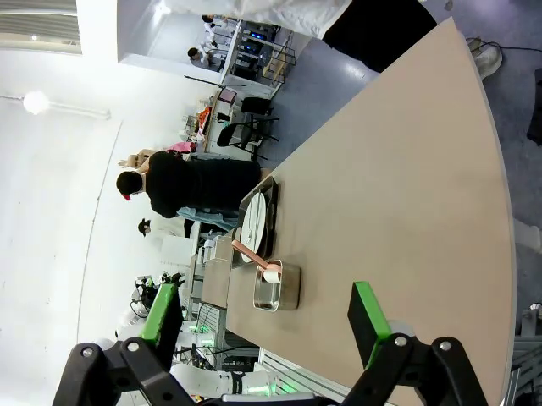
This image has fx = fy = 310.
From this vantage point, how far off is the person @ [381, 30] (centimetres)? 86.2 cm, roughly.
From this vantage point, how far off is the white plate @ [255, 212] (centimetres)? 110.4 cm, roughly.
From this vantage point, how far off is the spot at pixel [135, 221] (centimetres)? 466.1 cm, roughly.
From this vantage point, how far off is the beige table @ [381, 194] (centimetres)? 50.6 cm, roughly.
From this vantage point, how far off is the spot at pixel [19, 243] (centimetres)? 376.4 cm, roughly.
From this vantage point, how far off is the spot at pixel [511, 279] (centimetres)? 25.6 cm, roughly.
